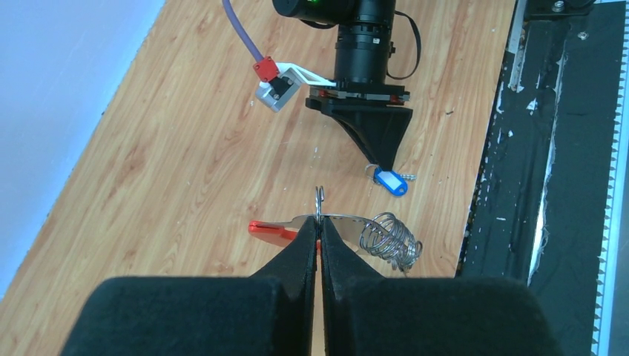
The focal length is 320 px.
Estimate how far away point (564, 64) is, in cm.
38.0
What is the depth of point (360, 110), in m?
0.325
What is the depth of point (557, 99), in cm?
37.0
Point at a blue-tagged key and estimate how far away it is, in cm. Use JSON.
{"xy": [387, 178], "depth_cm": 39.7}
